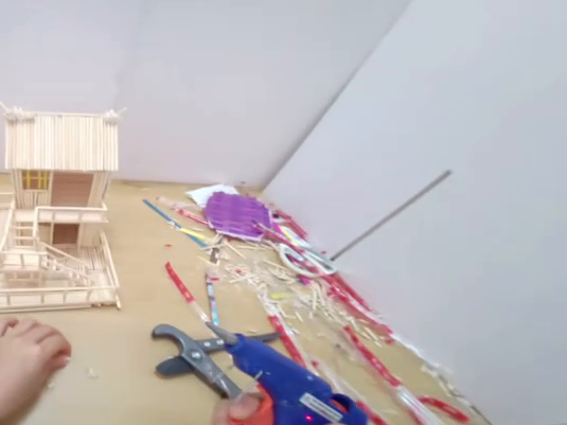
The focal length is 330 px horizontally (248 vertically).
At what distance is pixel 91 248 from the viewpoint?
504 mm

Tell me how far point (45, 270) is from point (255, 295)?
32.3 cm

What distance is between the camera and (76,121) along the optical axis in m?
0.377

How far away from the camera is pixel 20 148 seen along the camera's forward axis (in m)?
0.335

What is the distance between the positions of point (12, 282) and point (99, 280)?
0.440 ft

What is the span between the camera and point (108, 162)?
404 millimetres

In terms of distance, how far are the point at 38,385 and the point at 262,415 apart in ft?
0.701

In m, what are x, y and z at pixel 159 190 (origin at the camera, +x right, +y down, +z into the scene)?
(-0.230, -0.064, 0.742)

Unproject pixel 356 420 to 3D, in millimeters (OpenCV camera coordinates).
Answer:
(41, 179, 284)

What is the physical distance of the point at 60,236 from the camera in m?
0.498

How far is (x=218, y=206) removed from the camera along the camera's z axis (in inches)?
29.71

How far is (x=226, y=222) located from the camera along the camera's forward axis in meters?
0.714

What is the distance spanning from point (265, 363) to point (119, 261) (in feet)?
1.125

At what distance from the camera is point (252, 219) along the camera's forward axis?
29.60 inches

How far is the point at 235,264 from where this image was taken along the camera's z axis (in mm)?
627

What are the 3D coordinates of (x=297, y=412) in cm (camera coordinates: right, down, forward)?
(0.8, 17.2, 26.3)
